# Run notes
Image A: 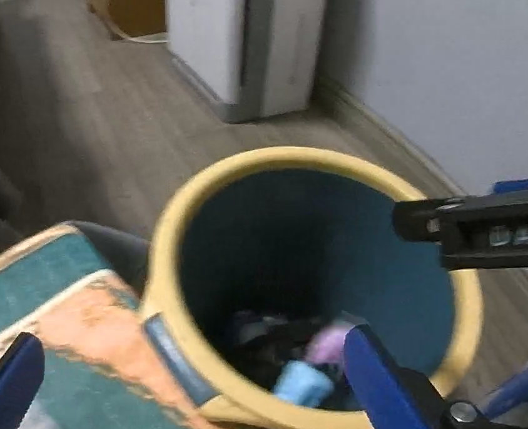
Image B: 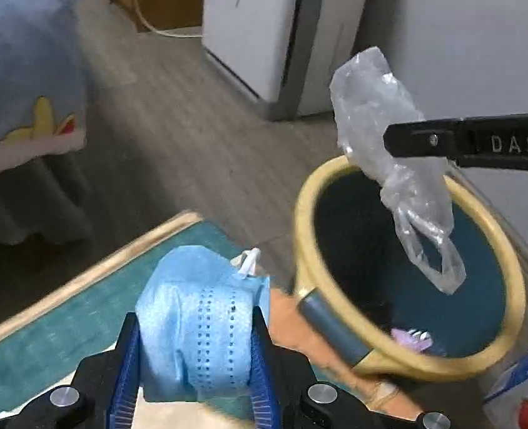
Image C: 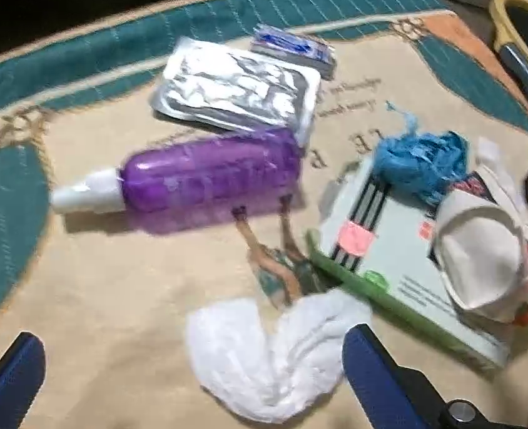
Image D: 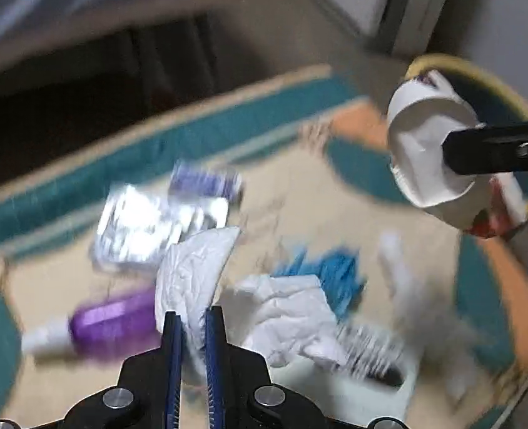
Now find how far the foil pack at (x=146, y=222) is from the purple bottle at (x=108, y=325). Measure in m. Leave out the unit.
0.091

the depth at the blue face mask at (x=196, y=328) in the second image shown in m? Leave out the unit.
0.106

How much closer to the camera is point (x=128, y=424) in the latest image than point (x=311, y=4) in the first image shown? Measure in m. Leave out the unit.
0.672

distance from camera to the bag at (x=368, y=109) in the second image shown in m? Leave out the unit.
0.200

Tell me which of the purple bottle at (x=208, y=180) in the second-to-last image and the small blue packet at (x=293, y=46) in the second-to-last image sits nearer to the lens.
purple bottle

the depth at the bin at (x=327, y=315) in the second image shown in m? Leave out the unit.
0.281

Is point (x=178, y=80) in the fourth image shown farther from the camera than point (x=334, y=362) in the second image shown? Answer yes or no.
Yes.

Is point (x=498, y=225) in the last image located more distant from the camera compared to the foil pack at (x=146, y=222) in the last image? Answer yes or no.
No.

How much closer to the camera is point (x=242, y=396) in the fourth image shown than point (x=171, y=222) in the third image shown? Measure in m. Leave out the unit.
0.113

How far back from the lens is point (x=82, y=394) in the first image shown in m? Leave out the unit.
0.208

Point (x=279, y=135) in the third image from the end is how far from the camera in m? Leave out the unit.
0.881

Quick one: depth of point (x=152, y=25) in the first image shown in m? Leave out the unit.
1.188

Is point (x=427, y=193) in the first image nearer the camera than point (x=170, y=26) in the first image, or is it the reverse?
point (x=427, y=193) in the first image

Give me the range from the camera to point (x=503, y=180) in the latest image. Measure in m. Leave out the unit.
0.169

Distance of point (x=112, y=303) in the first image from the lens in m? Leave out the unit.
0.254

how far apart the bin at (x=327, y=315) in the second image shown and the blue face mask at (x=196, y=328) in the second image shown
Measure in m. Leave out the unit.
0.193

